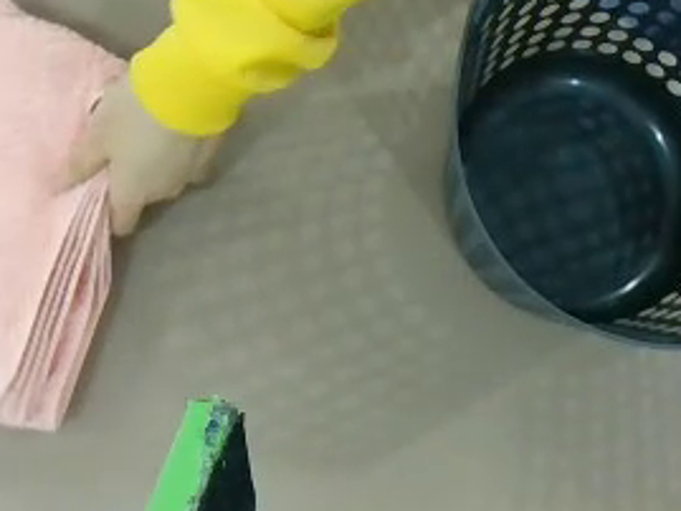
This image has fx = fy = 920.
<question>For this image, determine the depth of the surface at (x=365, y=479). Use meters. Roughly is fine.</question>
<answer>Around 0.63 m.</answer>
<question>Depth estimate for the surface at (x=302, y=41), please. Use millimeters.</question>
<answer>Around 496 mm.</answer>
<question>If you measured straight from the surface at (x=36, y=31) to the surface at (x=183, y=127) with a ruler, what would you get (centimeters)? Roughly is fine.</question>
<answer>Around 15 cm.</answer>
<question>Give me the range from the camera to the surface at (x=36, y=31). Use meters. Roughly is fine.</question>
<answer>Around 0.59 m.</answer>
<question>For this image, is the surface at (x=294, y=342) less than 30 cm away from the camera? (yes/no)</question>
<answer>No.</answer>
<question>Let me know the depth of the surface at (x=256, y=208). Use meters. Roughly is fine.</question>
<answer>Around 0.65 m.</answer>
